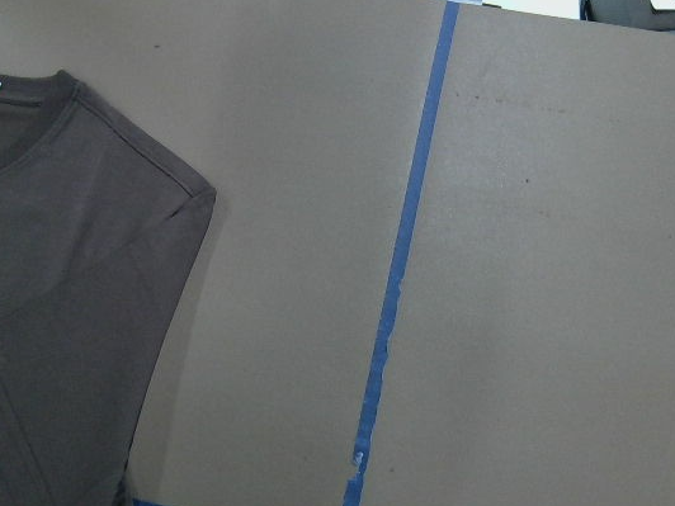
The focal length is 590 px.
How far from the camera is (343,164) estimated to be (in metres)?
0.424

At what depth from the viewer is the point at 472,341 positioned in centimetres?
38.9

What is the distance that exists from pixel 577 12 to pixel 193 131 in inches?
15.08

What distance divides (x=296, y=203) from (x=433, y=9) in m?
0.188

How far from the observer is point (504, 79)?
17.28 inches

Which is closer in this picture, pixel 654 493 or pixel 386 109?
pixel 654 493

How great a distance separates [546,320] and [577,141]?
0.133 m

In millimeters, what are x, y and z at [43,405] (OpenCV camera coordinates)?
(-195, 101, 381)

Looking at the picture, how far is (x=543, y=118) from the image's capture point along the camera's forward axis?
430 mm

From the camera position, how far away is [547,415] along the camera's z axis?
0.376 m

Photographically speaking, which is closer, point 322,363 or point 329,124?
point 322,363

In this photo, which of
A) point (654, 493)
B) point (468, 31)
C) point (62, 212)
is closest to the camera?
point (654, 493)

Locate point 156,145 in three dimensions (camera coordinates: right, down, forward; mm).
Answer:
(-133, -80, 429)

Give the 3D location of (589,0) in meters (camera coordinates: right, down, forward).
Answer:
(0.237, -0.238, 0.562)

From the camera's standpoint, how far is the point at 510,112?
432 millimetres

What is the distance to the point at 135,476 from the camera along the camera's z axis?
369mm

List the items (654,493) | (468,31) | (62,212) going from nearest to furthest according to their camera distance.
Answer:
(654,493) < (62,212) < (468,31)

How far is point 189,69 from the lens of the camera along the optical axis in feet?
1.464

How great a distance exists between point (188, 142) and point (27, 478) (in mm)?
251

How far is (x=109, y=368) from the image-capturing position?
38.7cm

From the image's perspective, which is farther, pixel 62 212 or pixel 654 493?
pixel 62 212

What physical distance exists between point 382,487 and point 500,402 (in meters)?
0.092

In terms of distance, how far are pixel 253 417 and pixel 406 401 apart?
0.328 ft
